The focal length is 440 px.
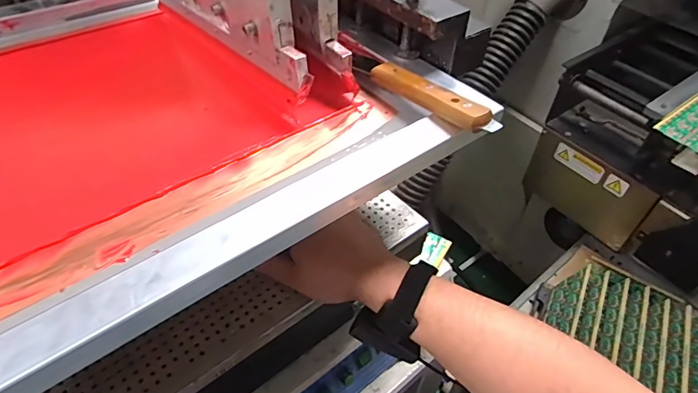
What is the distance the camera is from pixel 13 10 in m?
0.460

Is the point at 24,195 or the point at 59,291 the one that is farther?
the point at 24,195

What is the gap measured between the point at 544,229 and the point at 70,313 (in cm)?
122.6

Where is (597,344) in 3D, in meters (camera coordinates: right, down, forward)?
(0.391, 0.233, 0.667)

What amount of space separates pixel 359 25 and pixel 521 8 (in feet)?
1.935

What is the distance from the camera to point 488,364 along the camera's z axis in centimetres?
35.5

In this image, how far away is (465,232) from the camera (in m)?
1.529

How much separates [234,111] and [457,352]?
0.912 feet

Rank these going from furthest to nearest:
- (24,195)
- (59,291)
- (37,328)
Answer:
(24,195)
(59,291)
(37,328)

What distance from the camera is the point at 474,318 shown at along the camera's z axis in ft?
1.220

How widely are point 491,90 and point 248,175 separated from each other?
2.345 ft

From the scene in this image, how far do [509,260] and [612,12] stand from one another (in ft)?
2.536

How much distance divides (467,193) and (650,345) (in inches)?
31.84

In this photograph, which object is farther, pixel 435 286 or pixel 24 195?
pixel 435 286

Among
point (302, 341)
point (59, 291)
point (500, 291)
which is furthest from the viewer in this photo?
point (500, 291)

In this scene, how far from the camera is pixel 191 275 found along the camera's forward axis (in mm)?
242

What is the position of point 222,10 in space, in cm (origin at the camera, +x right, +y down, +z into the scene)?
(-10.0, -14.7, 36.4)

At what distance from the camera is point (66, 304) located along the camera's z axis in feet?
0.751

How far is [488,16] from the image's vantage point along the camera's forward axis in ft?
2.930

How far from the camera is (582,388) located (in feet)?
1.064

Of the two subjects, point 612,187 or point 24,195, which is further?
point 612,187

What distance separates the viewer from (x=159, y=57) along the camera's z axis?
1.453 feet

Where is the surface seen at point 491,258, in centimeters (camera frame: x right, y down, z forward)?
(49.9, 21.6, 150.7)
